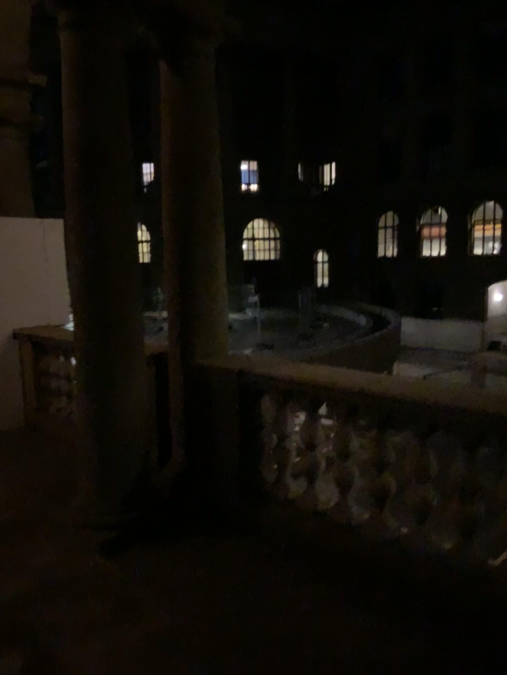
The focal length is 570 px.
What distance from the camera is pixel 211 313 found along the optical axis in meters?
3.69

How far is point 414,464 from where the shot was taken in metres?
2.70

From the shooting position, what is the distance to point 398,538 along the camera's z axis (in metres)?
2.78

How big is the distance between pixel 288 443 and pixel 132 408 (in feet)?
3.09

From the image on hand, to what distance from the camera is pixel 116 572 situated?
2.94 metres

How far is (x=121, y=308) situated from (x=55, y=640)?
1.65 m

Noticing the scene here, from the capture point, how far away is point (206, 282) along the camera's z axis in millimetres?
3660

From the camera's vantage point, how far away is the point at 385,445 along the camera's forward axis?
2.80 metres

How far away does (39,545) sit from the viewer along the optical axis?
10.6ft

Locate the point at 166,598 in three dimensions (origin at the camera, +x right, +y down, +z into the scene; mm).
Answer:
(-409, 1278, 2693)

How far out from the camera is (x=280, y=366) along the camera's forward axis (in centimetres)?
325

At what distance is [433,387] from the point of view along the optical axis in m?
2.54

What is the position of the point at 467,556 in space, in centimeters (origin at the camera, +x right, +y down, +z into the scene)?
(97, 102, 255)

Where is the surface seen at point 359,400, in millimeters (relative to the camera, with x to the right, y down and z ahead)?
(525, 348, 2787)
